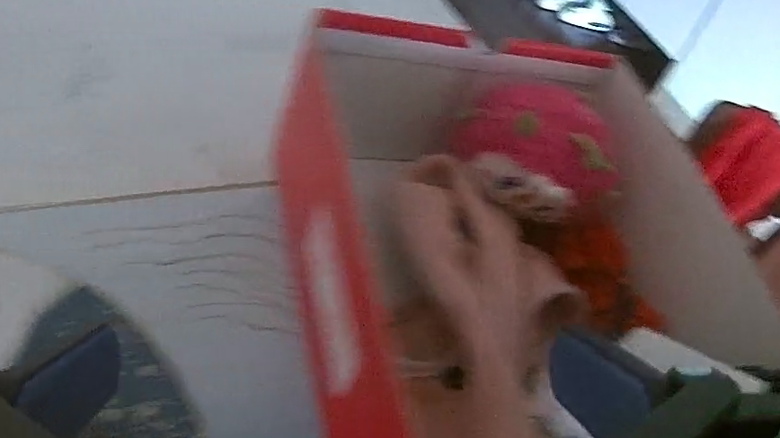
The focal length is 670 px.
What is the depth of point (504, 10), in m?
2.118
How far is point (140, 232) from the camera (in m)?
0.325
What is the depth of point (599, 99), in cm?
38.8
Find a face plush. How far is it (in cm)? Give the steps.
Location: (536, 147)
Opposite edges: (488, 91), (587, 208)
Size in the image = √((587 - 488)² + (208 - 91)²) = 153 px
True size ≈ 8.1 cm
Depth = focal length · true size / size in the image = 670 · 8.1 / 153 = 35.5 cm
